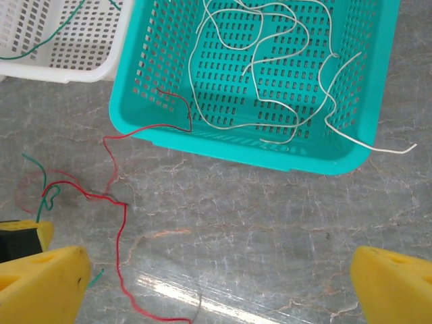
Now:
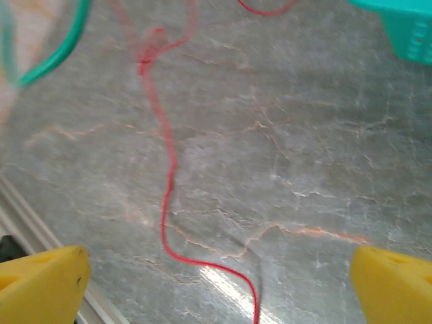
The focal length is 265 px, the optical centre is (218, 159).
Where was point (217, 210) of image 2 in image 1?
[108, 238]
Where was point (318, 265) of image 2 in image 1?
[169, 251]
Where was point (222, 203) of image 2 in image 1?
[110, 233]
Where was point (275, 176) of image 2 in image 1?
[135, 207]
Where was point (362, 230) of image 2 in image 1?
[184, 225]
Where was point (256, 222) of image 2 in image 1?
[132, 238]
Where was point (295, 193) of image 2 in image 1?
[148, 214]
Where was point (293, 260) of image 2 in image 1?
[156, 253]
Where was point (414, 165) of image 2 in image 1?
[200, 183]
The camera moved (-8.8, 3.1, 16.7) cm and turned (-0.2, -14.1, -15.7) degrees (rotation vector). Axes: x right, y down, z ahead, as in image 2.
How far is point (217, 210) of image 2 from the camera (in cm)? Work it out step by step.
Match in image 1: (108, 238)
Lens distortion: small
Corrected for the turn = (108, 238) rotated by (0.2, 14.1, 15.7) degrees = (163, 209)
Shift in x = 163 - 217 = -54 px
Pixels from centre = 163 - 218 = -55 px
Depth = (focal length * move right - pixels from centre * move ahead) / shift = (265 * (-8.8) - (-55) * 16.7) / (-54) = (-2332 - (-918.5)) / (-54) = -1413.5 / (-54) = 26.2 cm
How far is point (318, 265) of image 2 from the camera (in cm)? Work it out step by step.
Match in image 1: (169, 251)
Lens distortion: small
Corrected for the turn = (169, 251) rotated by (0.2, 14.1, 15.7) degrees = (212, 240)
Shift in x = 212 - 318 = -106 px
Pixels from centre = 212 - 218 = -6 px
Depth = (focal length * move right - pixels from centre * move ahead) / shift = (265 * (-8.8) - (-6) * 16.7) / (-106) = (-2332 - (-100.2)) / (-106) = -2231.8 / (-106) = 21.1 cm
